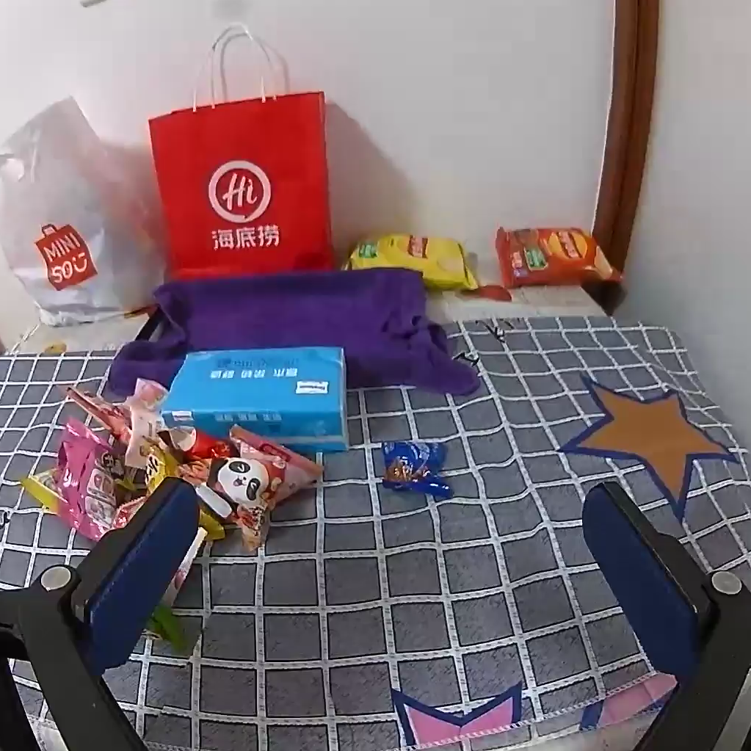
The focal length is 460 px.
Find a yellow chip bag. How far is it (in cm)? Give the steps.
Pixel: (437, 258)
Endpoints: (351, 254), (467, 267)
Apparent size = √((467 − 351)² + (267 − 254)²) = 117 px
True size ≈ 16.8 cm
Distance = focal length × true size ÷ apparent size = 460 × 16.8 ÷ 117 = 66.1 cm
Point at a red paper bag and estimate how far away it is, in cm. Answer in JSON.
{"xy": [241, 169], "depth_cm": 52.0}
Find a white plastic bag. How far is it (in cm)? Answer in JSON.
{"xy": [78, 225], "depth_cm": 48.2}
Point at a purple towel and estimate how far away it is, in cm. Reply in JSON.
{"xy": [372, 315], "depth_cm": 55.9}
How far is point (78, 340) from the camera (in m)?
0.530
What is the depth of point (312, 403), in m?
0.357
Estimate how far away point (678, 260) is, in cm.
56.5
